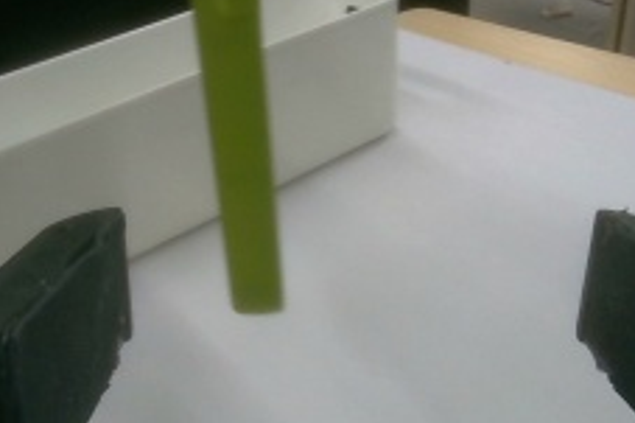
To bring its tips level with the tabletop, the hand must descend 14.4 centimeters.
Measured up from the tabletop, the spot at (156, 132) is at 7.3 centimeters.
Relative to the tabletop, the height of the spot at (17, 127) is 6.5 centimeters.
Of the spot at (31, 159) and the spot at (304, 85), the spot at (304, 85) is lower.
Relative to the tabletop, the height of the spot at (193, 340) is 0.0 centimeters.
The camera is 21.6 centimeters above the tabletop.
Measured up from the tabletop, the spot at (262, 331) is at 0.0 centimeters.
